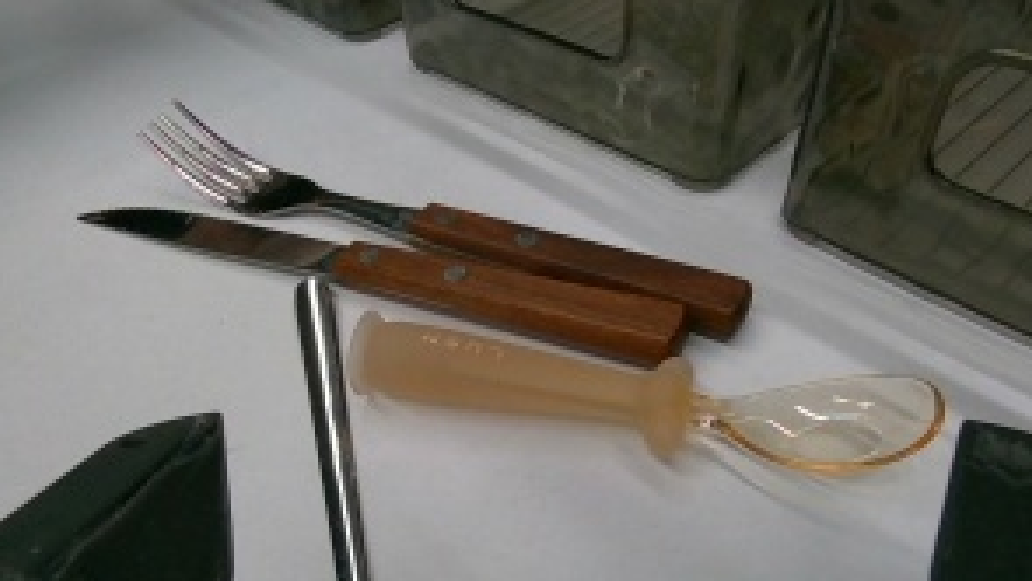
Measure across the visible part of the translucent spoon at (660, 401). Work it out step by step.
Real span ≈ 13.1 cm
Edge pixels: (352, 364), (932, 435)
Span in pixels = √((932 − 352)² + (435 − 364)²) = 584 px
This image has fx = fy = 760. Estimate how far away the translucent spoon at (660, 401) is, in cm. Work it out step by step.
Distance = focal length × real span / span in pixels = 760 × 13.1 / 584 = 17.0 cm
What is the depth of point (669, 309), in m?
0.182
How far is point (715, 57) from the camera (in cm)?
20.2
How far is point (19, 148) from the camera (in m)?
0.289
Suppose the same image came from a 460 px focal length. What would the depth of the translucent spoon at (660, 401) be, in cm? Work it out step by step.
Distance = focal length × real span / span in pixels = 460 × 13.1 / 584 = 10.3 cm
